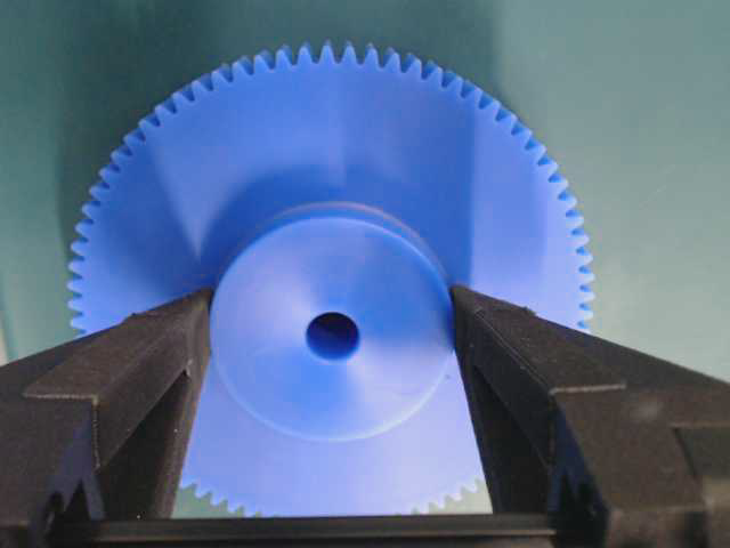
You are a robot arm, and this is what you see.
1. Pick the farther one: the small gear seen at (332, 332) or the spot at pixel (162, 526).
The small gear seen at (332, 332) is further.
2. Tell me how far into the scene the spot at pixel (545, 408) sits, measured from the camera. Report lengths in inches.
Roughly 4.0in.
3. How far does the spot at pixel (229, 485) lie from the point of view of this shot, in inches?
About 7.3in from the camera.
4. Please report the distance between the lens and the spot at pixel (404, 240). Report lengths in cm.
The spot at pixel (404, 240) sits about 15.6cm away.
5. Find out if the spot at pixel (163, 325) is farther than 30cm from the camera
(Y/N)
N
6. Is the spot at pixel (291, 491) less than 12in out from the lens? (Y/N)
Y
